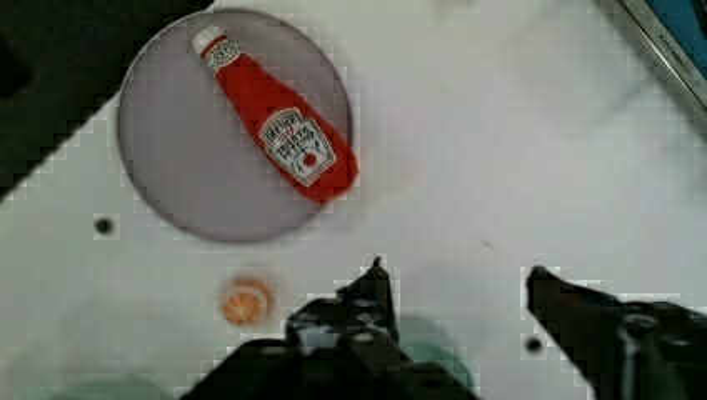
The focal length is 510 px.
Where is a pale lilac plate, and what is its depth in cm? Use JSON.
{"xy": [182, 167], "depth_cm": 51.6}
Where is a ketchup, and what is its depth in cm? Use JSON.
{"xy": [279, 125], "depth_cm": 46.5}
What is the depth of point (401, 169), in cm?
53.7
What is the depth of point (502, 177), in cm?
54.4
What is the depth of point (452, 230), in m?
0.542
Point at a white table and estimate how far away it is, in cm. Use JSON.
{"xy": [501, 150], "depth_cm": 54.3}
